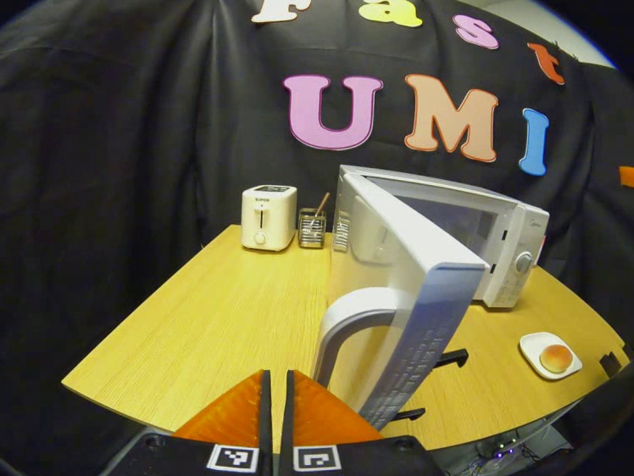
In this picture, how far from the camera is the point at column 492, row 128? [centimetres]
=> 68.9 cm
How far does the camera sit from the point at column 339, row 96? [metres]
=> 0.716 m
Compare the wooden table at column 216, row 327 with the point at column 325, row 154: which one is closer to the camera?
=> the wooden table at column 216, row 327
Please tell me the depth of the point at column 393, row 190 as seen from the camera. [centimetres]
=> 39.9 cm
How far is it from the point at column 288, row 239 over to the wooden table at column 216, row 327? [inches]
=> 13.7 in
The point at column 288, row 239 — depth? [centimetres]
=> 65.2 cm
